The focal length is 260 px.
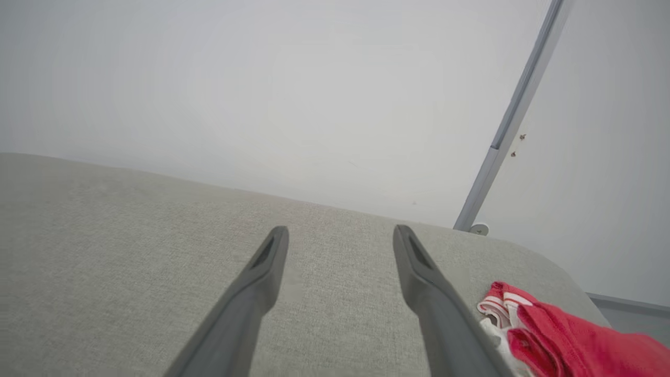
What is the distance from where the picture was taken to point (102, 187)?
14.35 inches

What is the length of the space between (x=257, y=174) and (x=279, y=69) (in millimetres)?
227

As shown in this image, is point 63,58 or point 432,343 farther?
point 63,58

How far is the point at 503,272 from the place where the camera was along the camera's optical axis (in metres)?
0.336

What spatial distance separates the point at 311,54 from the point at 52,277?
0.444 meters

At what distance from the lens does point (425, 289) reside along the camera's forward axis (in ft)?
0.250

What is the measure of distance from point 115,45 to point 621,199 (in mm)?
1124

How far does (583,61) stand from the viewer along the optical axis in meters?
0.448

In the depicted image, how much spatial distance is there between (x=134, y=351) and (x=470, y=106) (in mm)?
552

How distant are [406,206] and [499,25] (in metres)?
0.361

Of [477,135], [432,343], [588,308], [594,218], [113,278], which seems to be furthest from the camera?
[594,218]

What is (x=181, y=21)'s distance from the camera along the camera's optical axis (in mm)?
445

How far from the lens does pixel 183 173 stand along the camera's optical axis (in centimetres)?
60.1

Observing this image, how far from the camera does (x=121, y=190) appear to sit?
366mm

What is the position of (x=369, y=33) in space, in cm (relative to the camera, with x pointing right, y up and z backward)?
(5.8, 25.6, -42.5)

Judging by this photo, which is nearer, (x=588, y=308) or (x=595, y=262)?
(x=588, y=308)

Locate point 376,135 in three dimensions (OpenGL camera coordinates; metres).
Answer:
(0.081, 0.103, -0.512)

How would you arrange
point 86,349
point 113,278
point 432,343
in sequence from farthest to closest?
point 113,278 → point 86,349 → point 432,343

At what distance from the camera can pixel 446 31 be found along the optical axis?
0.413m

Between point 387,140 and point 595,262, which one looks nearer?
point 387,140

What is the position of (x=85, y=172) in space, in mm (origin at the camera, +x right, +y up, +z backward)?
(-401, 27, -404)

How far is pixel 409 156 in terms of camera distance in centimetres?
52.4

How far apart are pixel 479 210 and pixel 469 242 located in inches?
9.51
